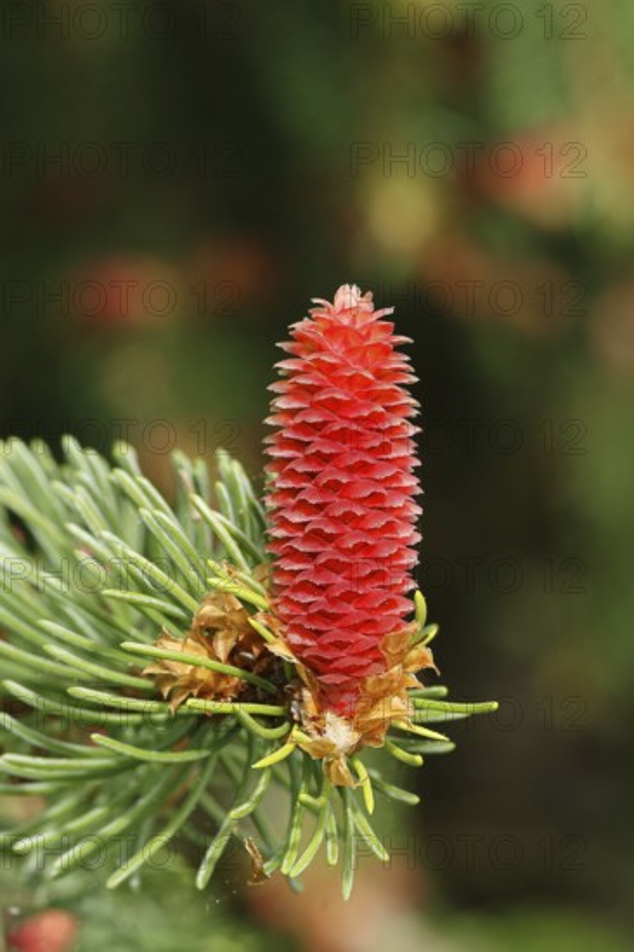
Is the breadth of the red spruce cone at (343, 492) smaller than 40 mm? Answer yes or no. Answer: yes
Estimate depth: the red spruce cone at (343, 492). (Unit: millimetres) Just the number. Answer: 187
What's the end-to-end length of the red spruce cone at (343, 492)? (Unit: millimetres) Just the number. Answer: 44
